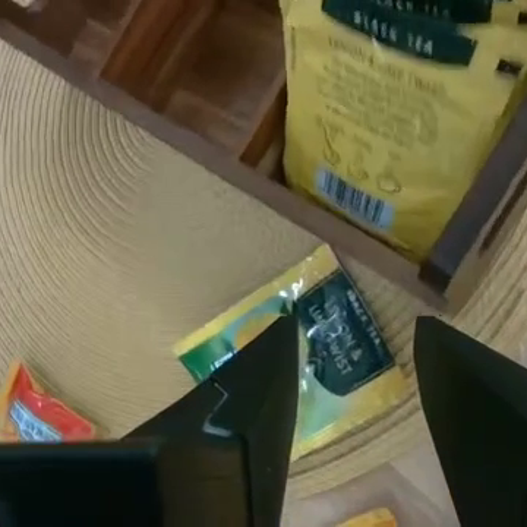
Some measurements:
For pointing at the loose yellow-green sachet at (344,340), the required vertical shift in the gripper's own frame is down.
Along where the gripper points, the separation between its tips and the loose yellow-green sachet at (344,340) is 6 centimetres.
